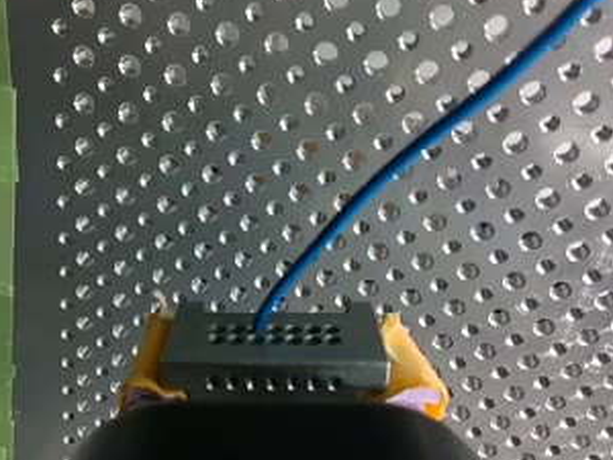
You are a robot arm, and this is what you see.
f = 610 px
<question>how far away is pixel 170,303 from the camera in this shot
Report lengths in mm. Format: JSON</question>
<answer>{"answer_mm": 307}</answer>
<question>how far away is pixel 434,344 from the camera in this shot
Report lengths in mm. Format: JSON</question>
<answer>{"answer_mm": 300}</answer>
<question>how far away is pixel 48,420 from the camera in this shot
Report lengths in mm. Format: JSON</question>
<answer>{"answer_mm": 357}</answer>
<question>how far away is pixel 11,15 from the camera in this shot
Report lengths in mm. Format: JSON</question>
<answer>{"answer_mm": 252}</answer>
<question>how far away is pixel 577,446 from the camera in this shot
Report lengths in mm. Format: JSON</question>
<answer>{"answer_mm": 317}</answer>
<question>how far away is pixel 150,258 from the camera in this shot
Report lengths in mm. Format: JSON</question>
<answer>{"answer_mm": 297}</answer>
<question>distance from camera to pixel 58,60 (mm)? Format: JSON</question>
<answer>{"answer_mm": 258}</answer>
